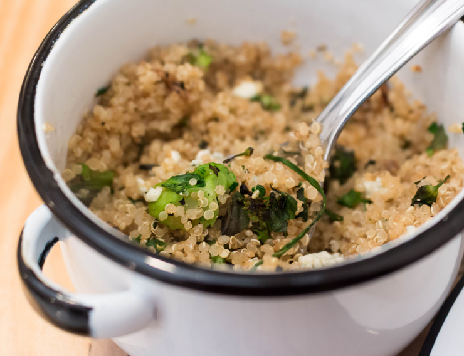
> Which of the pot handle at pixel 73,304 or the crumbled white cheese at pixel 320,260 is the shorter distance from the camera?
The pot handle
> how wide the pot handle at pixel 73,304 is, in metres?
Around 0.022m
> How much length does the crumbled white cheese at pixel 320,260 have, in metres?
Around 0.013m
